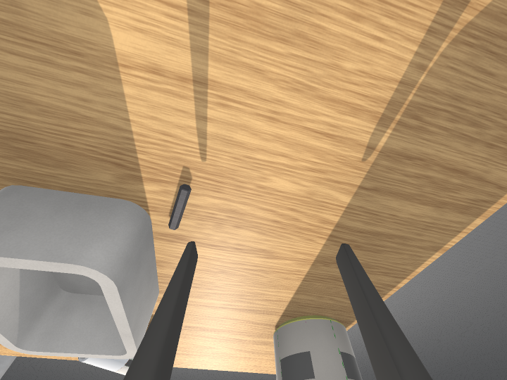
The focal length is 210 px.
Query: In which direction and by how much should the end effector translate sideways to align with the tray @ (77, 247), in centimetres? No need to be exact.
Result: 8 centimetres to the left.
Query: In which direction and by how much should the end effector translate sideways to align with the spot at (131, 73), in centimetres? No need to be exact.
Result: 6 centimetres to the left.
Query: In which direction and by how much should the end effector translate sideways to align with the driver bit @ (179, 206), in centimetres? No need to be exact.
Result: 5 centimetres to the left.
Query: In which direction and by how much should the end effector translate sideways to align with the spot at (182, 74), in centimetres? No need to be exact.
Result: 4 centimetres to the left.
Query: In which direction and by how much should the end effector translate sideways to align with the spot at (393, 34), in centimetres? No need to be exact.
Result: 4 centimetres to the right.
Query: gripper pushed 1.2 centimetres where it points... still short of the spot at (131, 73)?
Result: Yes.
